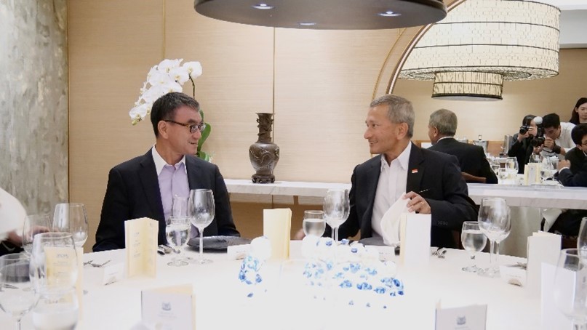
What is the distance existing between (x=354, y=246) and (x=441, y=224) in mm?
1177

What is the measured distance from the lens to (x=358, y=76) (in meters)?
4.28

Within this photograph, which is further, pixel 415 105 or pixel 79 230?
pixel 415 105

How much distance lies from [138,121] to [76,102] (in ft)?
2.81

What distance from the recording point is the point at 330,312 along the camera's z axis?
1.62 meters

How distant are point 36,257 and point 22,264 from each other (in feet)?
0.13

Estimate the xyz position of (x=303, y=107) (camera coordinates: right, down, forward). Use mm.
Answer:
(71, -404, 4383)

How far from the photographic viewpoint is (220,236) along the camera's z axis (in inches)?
104

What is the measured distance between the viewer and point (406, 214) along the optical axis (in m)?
2.15

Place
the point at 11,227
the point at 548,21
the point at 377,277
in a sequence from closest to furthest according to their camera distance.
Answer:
the point at 377,277 → the point at 11,227 → the point at 548,21

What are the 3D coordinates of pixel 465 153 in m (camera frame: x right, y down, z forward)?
(1.33, -0.09, 4.86)

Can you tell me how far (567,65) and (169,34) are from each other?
3.90 meters

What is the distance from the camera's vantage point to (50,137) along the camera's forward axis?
15.2ft

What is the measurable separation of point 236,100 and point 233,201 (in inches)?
28.7

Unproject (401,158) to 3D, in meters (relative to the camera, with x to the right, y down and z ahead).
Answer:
(0.56, -0.04, 3.26)

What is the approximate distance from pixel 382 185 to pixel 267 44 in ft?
5.42

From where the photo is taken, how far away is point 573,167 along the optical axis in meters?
5.00

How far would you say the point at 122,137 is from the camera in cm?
469

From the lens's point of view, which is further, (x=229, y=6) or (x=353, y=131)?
(x=353, y=131)

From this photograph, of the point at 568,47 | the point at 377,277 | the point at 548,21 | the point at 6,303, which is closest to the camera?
the point at 6,303

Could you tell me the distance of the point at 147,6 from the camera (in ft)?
15.1

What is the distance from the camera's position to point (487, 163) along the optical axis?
491cm

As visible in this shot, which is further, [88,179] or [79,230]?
[88,179]
